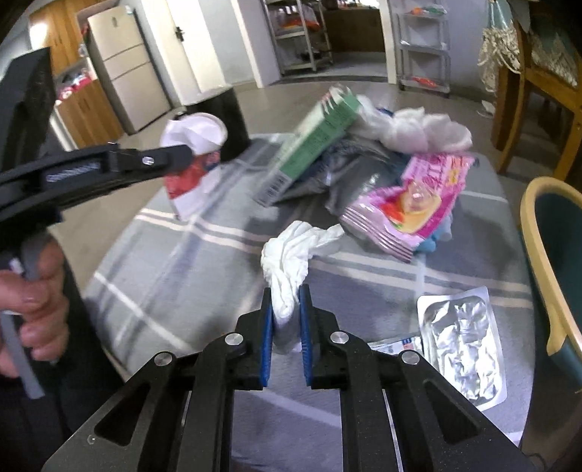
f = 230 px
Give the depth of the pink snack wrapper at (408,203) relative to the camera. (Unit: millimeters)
It's roughly 122 mm from the lens.
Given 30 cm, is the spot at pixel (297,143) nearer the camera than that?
Yes
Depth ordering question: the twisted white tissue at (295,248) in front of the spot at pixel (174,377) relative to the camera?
No
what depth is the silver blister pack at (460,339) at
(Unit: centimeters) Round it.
About 11 cm from the camera.
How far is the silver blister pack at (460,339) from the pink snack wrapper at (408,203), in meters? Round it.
0.10 m or so.
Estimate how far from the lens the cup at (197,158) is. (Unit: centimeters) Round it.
Depth: 16 cm.
